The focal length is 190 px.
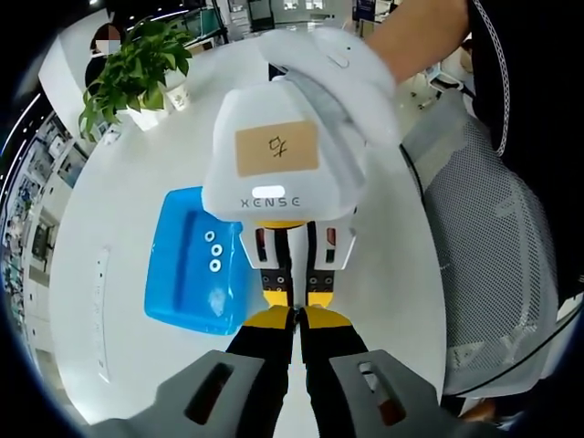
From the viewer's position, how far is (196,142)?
344mm

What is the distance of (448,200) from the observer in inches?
9.10

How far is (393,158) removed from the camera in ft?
0.94

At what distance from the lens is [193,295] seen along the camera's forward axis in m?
0.21

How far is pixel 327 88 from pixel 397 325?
23.8cm

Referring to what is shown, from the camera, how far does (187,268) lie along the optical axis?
0.742 feet

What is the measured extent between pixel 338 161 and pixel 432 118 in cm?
30.8

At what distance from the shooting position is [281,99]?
0.05 meters

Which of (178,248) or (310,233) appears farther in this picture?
(178,248)

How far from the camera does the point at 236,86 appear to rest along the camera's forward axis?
45.6cm

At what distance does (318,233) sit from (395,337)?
0.554 feet

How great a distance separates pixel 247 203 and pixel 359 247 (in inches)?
7.70

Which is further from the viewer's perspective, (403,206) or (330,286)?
(403,206)

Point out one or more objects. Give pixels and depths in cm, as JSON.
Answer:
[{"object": "container", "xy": [173, 292], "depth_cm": 20.7}]

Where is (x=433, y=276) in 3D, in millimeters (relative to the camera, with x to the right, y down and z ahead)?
(183, 75, 198)

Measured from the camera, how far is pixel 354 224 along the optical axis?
241mm

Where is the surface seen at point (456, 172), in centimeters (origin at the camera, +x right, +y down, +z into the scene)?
(25.4, -7.4, 21.7)

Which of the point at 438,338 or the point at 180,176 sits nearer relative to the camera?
the point at 438,338
